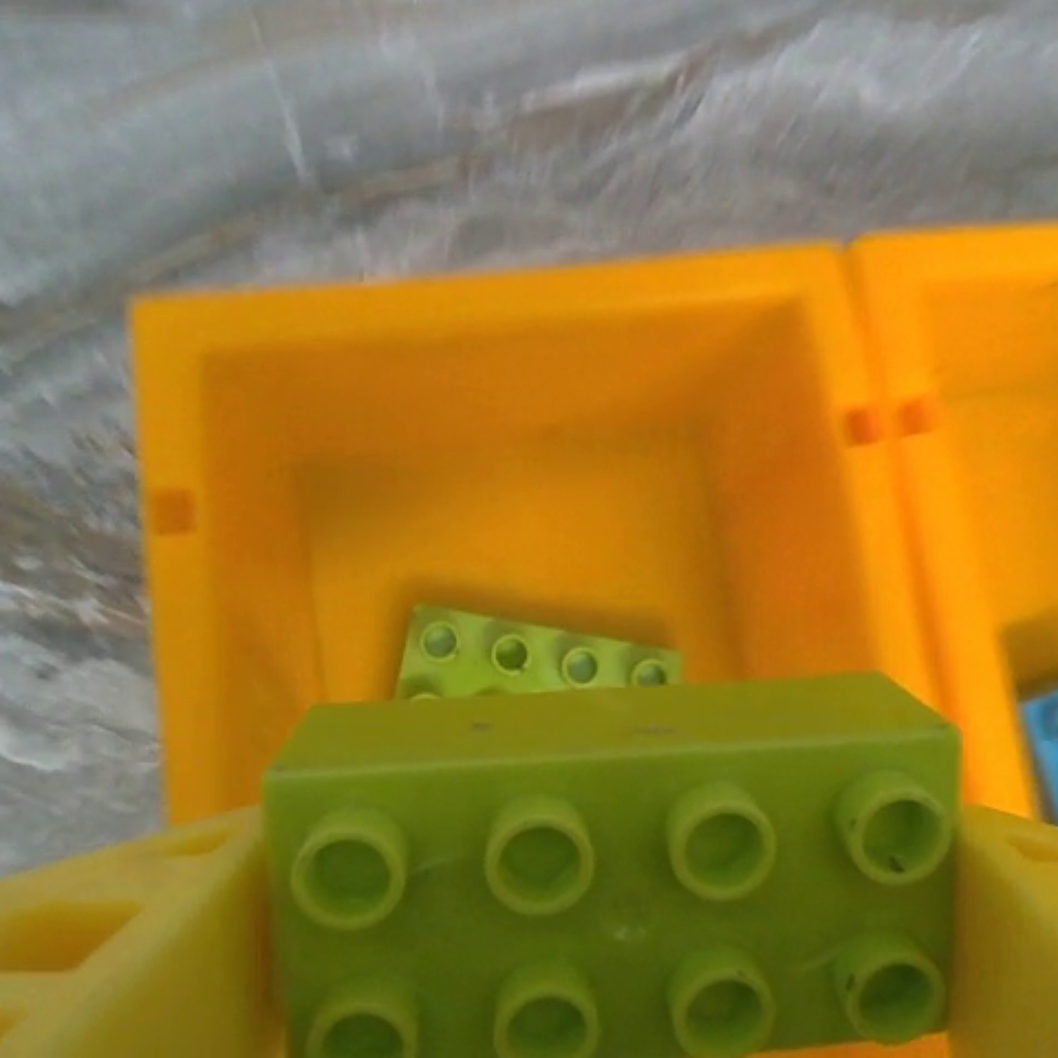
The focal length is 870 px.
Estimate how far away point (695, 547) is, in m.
0.21
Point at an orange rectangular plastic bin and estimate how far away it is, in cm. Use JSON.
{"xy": [609, 450], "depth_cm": 21.2}
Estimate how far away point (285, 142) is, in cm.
22.5
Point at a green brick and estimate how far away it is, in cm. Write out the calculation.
Pixel: (673, 869)
Endpoints: (274, 894), (952, 855)
Span in the image = √((952 − 274)² + (894 − 855)²) = 679 px
Actual span ≈ 6.1 cm
Depth = focal length × actual span ÷ span in the image = 870 × 6.1 ÷ 679 = 7.8 cm
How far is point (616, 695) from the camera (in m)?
0.09
